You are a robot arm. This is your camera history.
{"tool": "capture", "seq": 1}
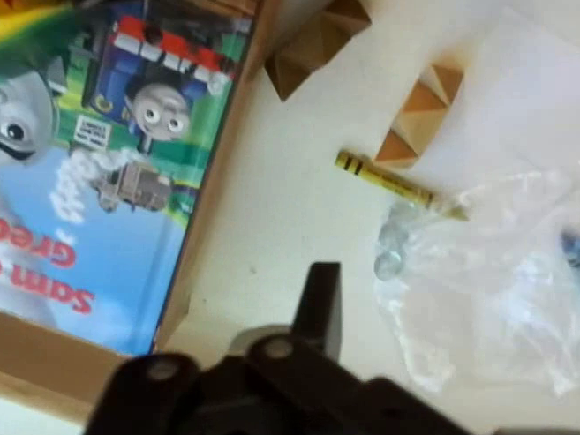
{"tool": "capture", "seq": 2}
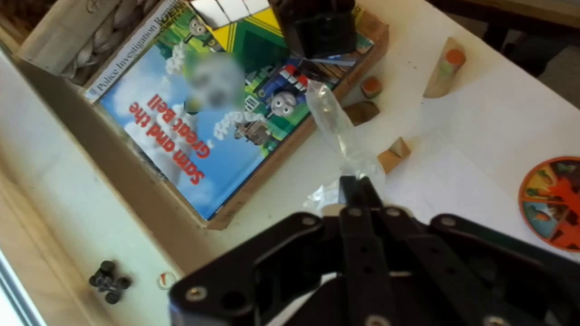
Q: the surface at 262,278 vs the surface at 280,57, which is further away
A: The farther one is the surface at 280,57.
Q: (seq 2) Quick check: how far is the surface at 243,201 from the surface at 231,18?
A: I'd say 199 millimeters.
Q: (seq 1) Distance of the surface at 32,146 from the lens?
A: That's 337 millimeters.
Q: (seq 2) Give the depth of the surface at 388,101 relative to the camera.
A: 393 millimeters or so.
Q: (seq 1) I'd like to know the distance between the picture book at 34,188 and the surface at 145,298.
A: The distance is about 77 millimeters.
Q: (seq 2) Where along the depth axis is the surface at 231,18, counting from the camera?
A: Looks like 280 millimeters.
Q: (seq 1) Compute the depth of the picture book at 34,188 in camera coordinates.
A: I'd estimate 346 millimeters.
